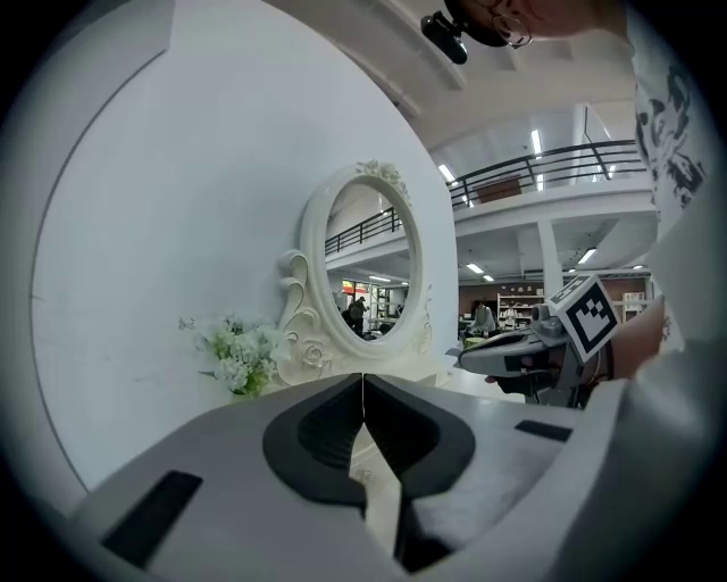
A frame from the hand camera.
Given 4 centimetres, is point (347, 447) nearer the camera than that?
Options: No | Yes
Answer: No
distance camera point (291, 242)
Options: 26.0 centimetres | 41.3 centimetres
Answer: 41.3 centimetres
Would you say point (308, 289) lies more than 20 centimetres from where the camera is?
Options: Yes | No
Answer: Yes
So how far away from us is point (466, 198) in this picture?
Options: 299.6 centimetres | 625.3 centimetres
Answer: 299.6 centimetres
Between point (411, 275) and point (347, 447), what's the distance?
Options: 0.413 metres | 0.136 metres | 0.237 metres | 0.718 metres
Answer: 0.718 metres
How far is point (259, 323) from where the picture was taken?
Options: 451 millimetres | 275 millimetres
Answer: 275 millimetres
